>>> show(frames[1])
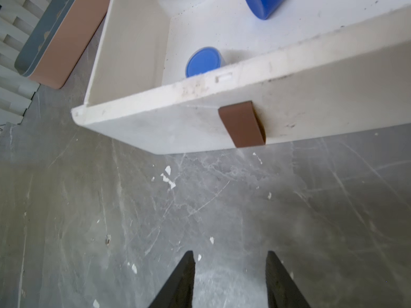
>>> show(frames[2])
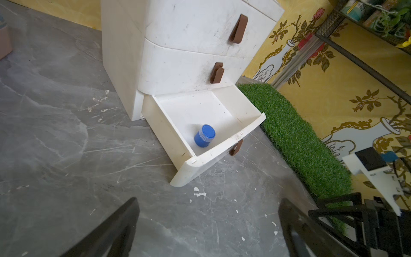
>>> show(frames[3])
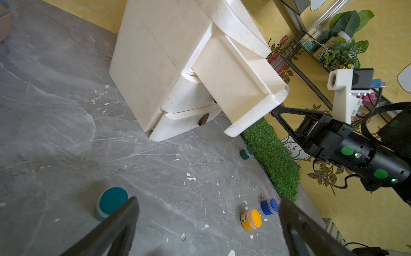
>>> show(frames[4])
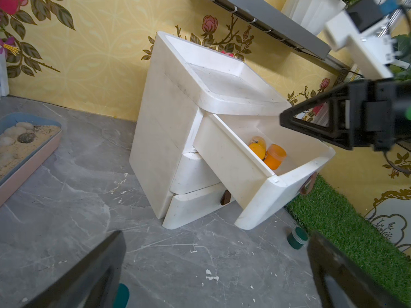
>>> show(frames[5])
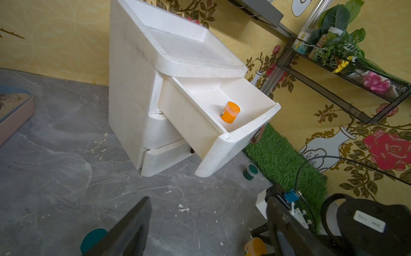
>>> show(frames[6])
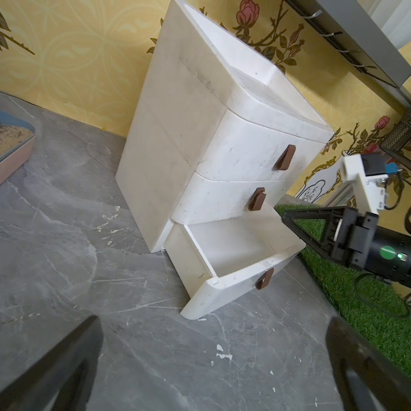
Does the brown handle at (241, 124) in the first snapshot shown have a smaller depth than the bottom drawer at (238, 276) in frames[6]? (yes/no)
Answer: Yes.
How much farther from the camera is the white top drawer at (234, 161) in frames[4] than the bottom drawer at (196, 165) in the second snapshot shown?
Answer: 5.4 cm.
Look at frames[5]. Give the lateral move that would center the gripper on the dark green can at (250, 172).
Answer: Right: 13.2 cm.
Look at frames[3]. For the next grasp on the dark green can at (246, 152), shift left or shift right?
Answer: Right.
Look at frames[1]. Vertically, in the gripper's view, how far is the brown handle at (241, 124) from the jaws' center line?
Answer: Up: 5.9 cm.
